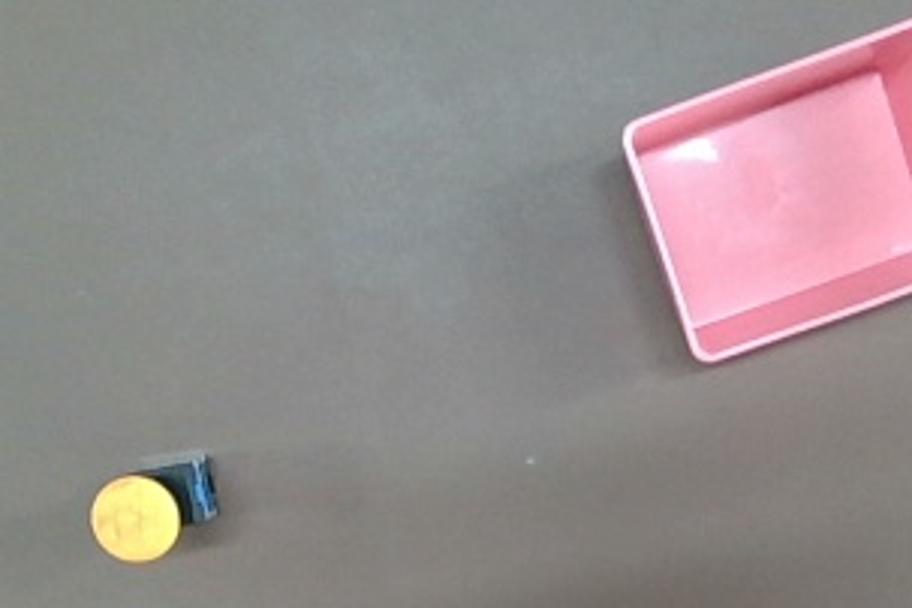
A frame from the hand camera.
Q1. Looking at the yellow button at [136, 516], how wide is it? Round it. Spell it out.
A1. four centimetres

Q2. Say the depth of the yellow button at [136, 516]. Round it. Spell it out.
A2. fifty-one centimetres

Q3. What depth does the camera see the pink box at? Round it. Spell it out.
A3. fifty-six centimetres

